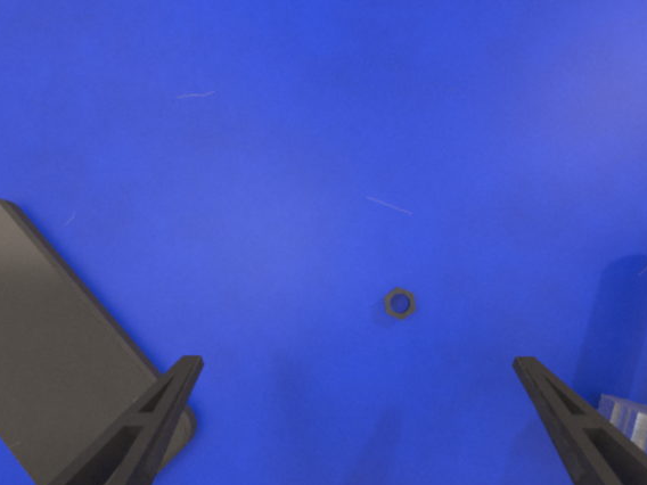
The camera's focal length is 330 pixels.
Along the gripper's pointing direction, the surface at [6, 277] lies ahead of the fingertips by 6.1 cm.
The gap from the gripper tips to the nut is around 4.8 cm.
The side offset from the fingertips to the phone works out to 14.4 cm left.
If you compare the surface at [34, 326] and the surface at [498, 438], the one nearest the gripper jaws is the surface at [498, 438].
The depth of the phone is 15.6 cm.
